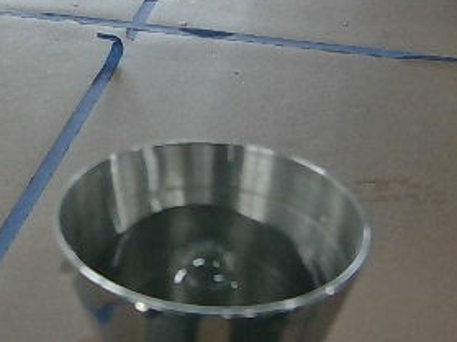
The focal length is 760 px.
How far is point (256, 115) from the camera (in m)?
0.484
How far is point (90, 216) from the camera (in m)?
0.126
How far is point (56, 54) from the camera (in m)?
0.557
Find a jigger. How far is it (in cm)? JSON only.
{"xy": [217, 254], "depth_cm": 13.2}
